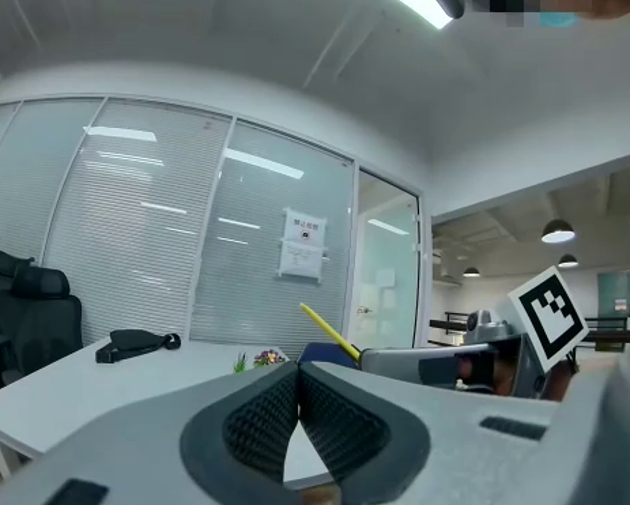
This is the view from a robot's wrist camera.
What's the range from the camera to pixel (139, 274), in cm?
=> 94.6 cm.
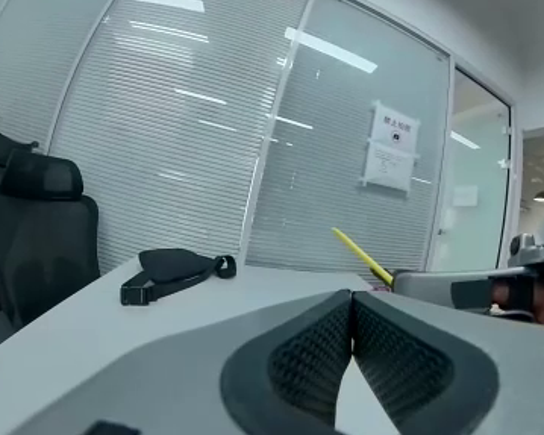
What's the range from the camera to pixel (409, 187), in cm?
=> 112.6 cm.
